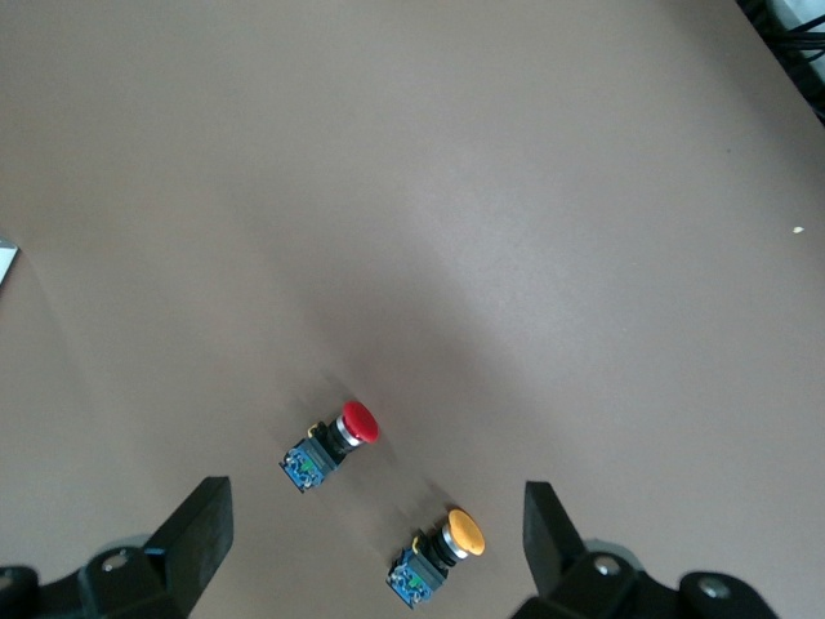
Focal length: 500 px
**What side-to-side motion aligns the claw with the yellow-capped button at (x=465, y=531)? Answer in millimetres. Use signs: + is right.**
53

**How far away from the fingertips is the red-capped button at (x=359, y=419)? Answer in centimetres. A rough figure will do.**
24

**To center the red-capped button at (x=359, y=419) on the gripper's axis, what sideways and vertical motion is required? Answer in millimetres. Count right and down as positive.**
(-33, 54)

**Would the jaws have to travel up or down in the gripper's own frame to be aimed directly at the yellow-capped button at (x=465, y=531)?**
down

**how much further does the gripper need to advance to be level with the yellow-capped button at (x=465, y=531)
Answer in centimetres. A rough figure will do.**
22

